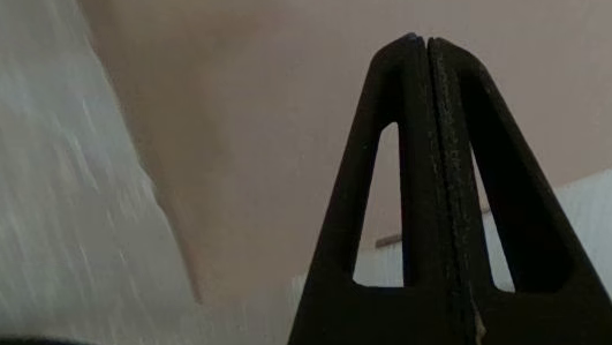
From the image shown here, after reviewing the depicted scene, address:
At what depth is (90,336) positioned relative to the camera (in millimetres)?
377

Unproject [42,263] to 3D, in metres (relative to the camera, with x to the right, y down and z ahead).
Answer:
(-0.118, 0.040, 0.353)

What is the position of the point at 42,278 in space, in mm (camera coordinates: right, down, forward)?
(-119, 47, 356)

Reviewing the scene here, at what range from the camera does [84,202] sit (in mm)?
344

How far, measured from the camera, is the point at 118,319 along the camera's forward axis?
14.83 inches

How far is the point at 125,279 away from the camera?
14.49 inches

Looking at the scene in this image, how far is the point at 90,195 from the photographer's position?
1.128ft

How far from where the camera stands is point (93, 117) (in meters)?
0.328

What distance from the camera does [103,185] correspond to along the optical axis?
0.343 meters

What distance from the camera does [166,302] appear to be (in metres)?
0.379

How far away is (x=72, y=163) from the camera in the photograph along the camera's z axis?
0.334m
